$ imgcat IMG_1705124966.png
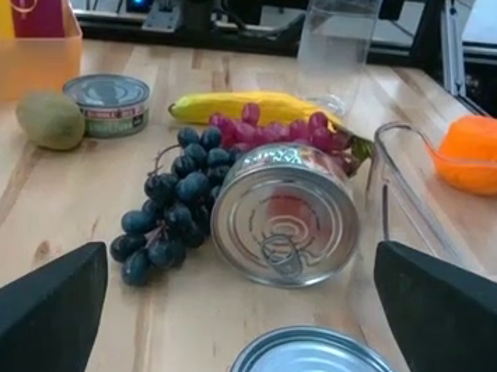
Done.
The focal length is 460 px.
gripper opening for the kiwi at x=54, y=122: 5.5 cm
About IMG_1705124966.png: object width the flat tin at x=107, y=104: 6.3 cm
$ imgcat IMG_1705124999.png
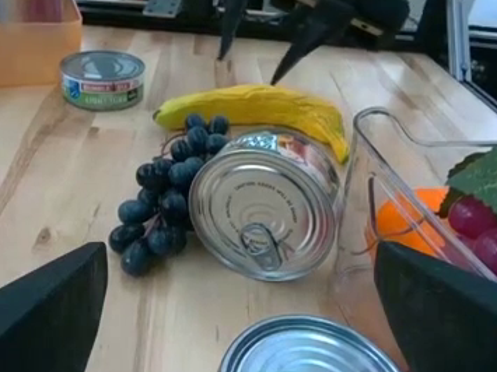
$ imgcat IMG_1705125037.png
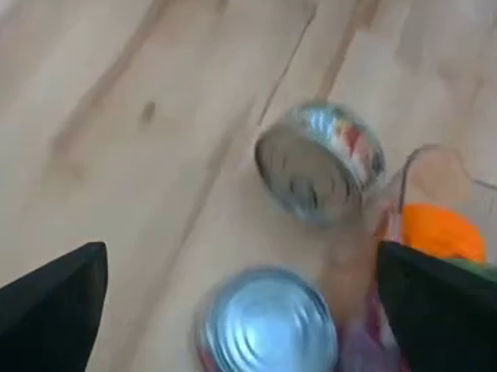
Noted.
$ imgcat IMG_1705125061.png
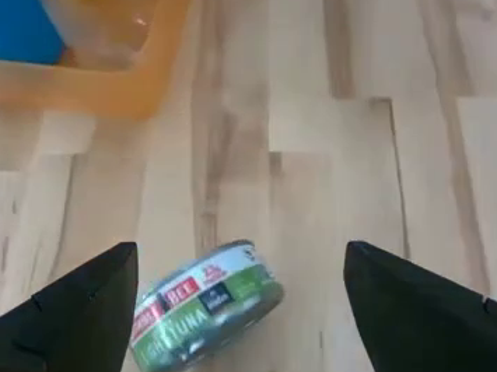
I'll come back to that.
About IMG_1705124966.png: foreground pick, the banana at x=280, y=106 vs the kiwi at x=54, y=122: the kiwi
